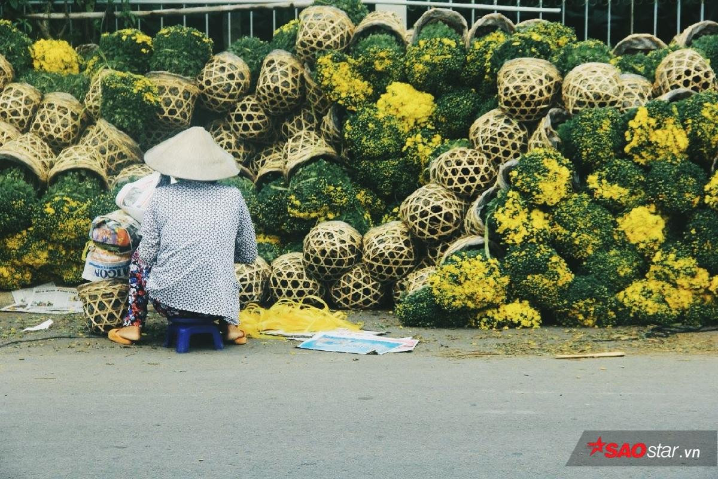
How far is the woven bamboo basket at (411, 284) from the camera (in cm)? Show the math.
Edges: (392, 295), (435, 268)
Real size ≈ 40.3 cm
Size in pixels = sqrt((435 - 392)^2 + (295 - 268)^2) = 51 px
Focal length ≈ 1820 px
Distance from the camera = focal length * real size / size in pixels = 1820 * 40.3 / 51 = 1438.2 cm
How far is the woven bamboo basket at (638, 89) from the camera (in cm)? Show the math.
Edges: (626, 72), (626, 110)
Real size ≈ 30.0 cm
Size in pixels = 110 - 72 = 38 px
Distance from the camera = focal length * real size / size in pixels = 1820 * 30.0 / 38 = 1436.8 cm
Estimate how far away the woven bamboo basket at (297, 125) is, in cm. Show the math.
Edges: (281, 130), (317, 120)
Real size ≈ 35.4 cm
Size in pixels = sqrt((317 - 281)^2 + (130 - 120)^2) = 37 px
Distance from the camera = focal length * real size / size in pixels = 1820 * 35.4 / 37 = 1741.3 cm
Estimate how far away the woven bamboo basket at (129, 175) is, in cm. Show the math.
Edges: (110, 187), (153, 171)
Real size ≈ 40.3 cm
Size in pixels = sqrt((153 - 110)^2 + (187 - 171)^2) = 46 px
Distance from the camera = focal length * real size / size in pixels = 1820 * 40.3 / 46 = 1594.5 cm
